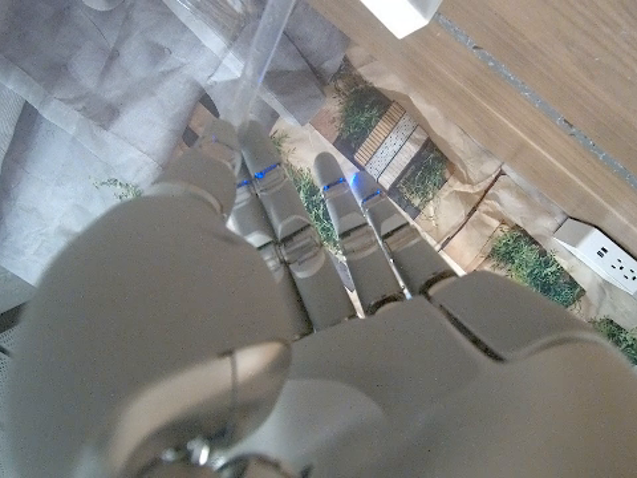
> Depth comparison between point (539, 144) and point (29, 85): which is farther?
point (29, 85)
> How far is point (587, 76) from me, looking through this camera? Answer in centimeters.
20.9 cm
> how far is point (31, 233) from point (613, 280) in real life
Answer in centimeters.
121.3 cm
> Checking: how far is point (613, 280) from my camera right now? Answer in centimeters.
51.7 cm
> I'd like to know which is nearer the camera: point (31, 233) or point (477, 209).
point (477, 209)
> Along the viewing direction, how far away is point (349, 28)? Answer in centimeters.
48.5 cm
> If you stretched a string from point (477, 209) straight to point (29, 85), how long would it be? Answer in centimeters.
89.9 cm
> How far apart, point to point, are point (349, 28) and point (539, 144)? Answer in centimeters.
32.8 cm
